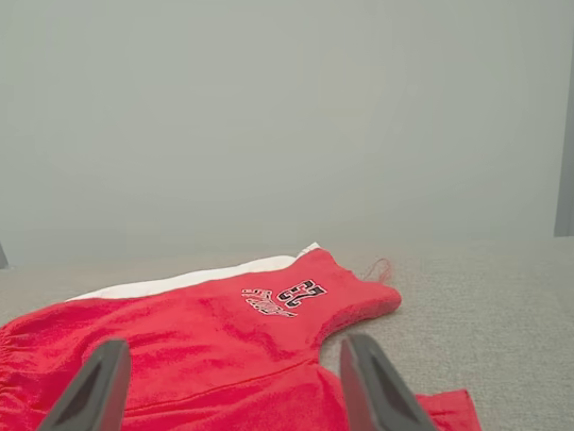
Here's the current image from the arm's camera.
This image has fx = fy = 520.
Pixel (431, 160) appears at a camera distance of 78.9 centimeters.
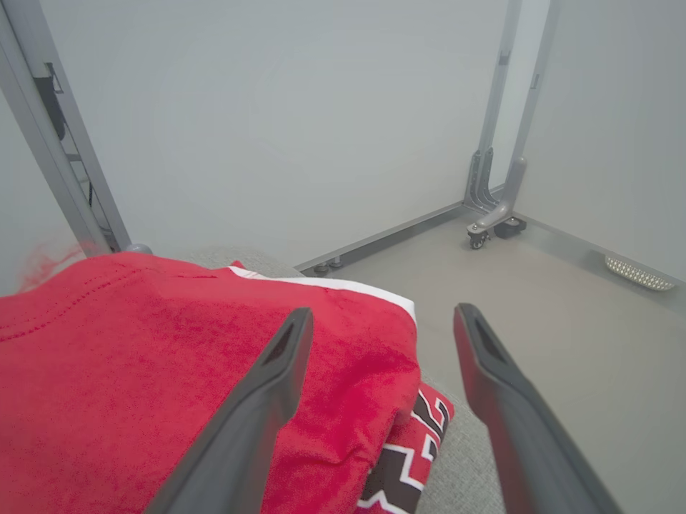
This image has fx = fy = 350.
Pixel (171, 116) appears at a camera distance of 57.8 centimeters.
